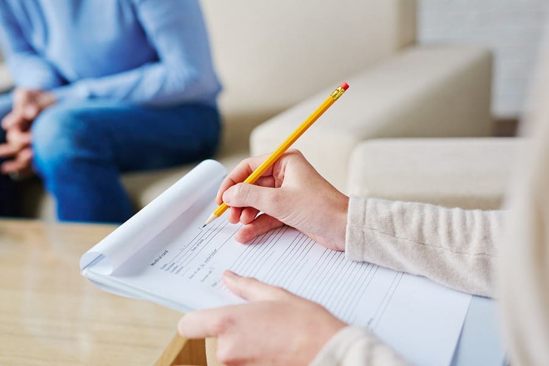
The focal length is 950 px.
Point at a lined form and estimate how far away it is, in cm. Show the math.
Position in the image: (297, 272)
Endpoints: (173, 245), (466, 301)
Span in pixels = √((466 - 173)² + (301 - 245)²) = 298 px
Real span ≈ 22.7 cm
Depth = focal length · real span / span in pixels = 950 · 22.7 / 298 = 72.4 cm
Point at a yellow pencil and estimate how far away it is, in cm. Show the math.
Position in the image: (285, 146)
Endpoints: (202, 226), (346, 83)
Span in pixels = √((346 - 202)² + (226 - 83)²) = 203 px
Real span ≈ 16.4 cm
Depth = focal length · real span / span in pixels = 950 · 16.4 / 203 = 76.7 cm
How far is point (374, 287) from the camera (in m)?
0.713
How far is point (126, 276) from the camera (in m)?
0.705
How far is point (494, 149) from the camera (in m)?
1.000
